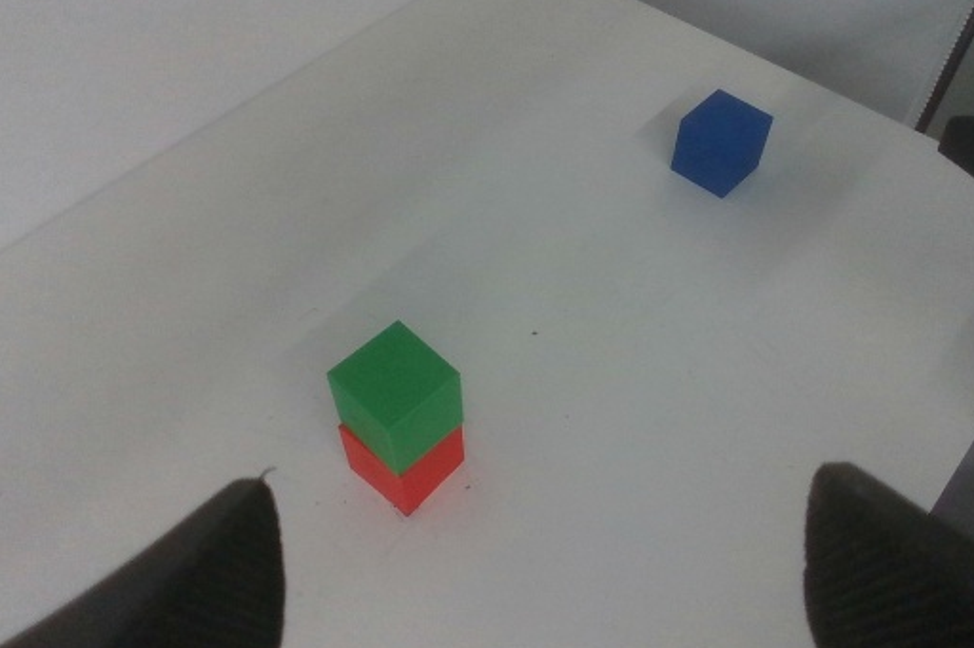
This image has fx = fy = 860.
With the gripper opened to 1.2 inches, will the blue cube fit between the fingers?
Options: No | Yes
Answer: No
